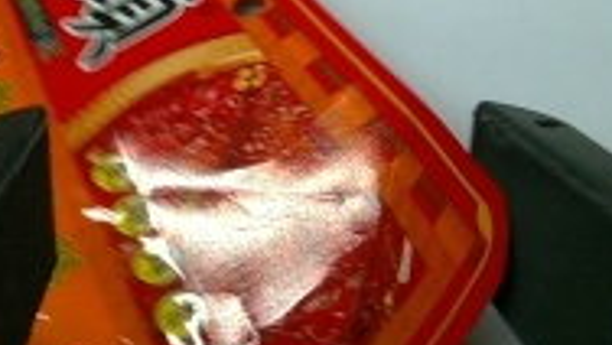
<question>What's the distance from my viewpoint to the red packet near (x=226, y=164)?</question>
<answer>136 mm</answer>
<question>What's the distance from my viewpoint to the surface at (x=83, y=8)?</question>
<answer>167 mm</answer>
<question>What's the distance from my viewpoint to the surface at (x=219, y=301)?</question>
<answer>122 mm</answer>
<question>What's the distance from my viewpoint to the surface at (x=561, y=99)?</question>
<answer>144 mm</answer>
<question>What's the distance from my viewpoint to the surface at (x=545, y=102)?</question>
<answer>145 mm</answer>
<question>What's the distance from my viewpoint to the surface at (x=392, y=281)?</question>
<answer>118 mm</answer>
